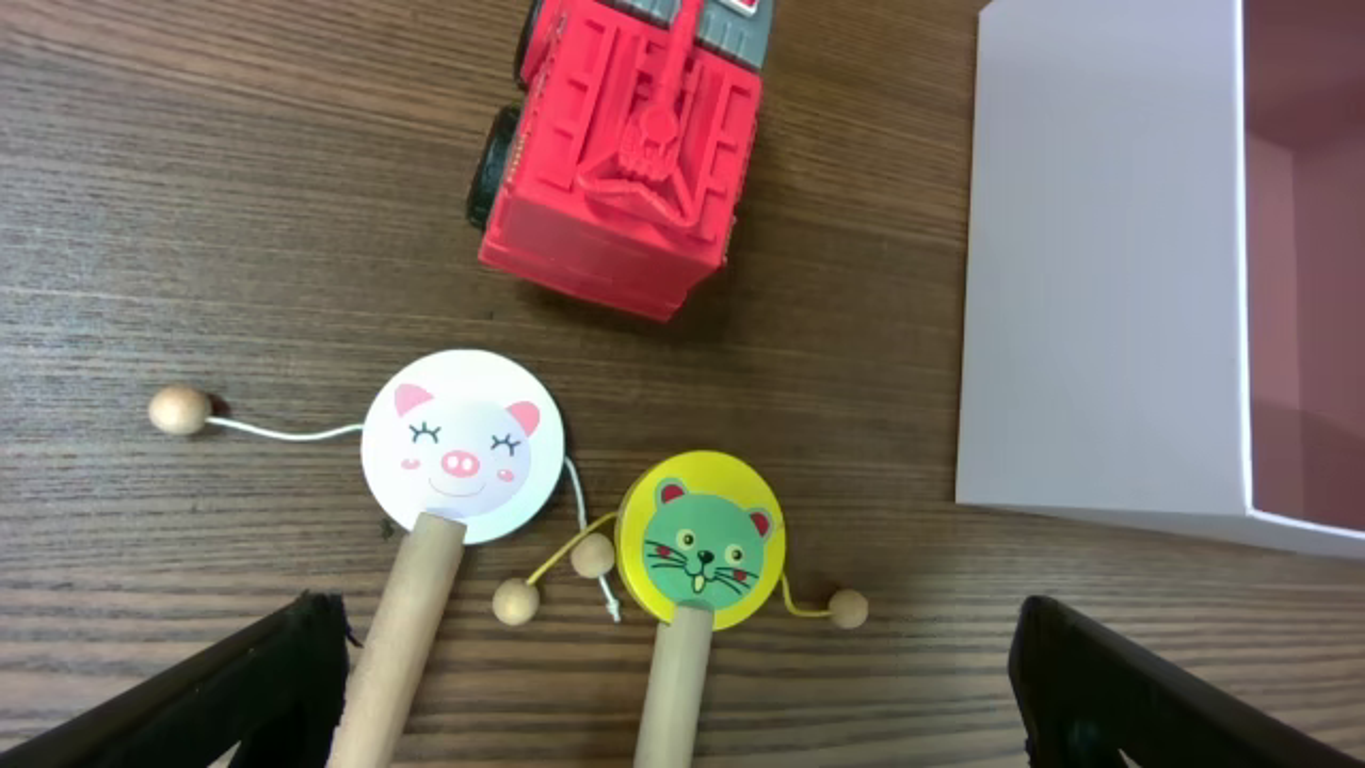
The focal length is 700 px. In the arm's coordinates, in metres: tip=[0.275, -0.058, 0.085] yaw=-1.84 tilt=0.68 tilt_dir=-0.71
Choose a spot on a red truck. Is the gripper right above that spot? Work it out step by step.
Red truck: pixel (608, 178)
Where the gripper would land: (563, 563)
Gap right in the image ≈ -0.005 m, ignoring height (the point only appears right of the landing spot because of the viewpoint)
Gap up in the image ≈ 0.078 m
Image right, in the arm's axes = (cos(yaw), sin(yaw)) = (cos(-1.84), sin(-1.84)) = (-0.266, -0.964)
Image up, in the arm's axes = (-sin(yaw), cos(yaw)) = (0.964, -0.266)
Move = gap right × image right + gap up × image up = -0.005 × (-0.266, -0.964) + 0.078 × (0.964, -0.266) = (0.077, -0.016) m
Goal = tip + move = (0.275, -0.058) + (0.077, -0.016) = (0.352, -0.074) m
Distance to move = √(0.077² + (-0.016)²) = 0.079 m
Lined up (within 0.02 m)? 0.079 ≥ 0.02, so no
